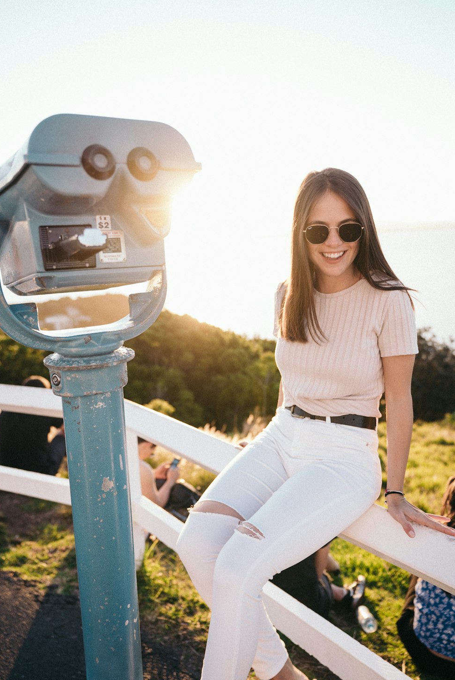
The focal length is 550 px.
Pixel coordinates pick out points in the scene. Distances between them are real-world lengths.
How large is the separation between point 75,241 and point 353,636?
2.17m

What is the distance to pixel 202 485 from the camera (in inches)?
156

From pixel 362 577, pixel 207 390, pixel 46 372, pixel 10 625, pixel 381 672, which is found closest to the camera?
pixel 381 672

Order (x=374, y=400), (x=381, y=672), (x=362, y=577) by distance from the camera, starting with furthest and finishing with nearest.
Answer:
(x=362, y=577) > (x=374, y=400) > (x=381, y=672)

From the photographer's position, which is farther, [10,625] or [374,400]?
[10,625]

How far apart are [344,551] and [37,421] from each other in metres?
2.18

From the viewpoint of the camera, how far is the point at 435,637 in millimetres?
2052

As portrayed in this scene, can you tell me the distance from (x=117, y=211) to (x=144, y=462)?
7.34 feet

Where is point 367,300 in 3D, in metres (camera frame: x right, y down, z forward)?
(0.48, -0.14, 1.89)

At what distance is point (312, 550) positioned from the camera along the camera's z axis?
1.57 meters

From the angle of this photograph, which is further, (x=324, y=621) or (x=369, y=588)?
(x=369, y=588)

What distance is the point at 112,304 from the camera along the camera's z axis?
2709 mm

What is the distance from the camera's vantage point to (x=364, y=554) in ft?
10.8

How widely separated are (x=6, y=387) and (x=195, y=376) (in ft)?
15.9

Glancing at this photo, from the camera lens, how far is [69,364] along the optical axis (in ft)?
4.27

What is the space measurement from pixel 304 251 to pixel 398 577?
1.99 m

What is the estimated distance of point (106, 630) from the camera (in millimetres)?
1443

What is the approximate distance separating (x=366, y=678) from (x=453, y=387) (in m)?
11.7

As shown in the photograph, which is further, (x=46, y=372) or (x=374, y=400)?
(x=46, y=372)

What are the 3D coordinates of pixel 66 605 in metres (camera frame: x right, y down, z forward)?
(-0.70, 1.17, 2.39)

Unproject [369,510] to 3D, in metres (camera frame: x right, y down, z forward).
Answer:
(0.42, 0.51, 1.63)

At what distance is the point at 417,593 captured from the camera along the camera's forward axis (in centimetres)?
215

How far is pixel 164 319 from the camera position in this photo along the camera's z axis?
7531mm
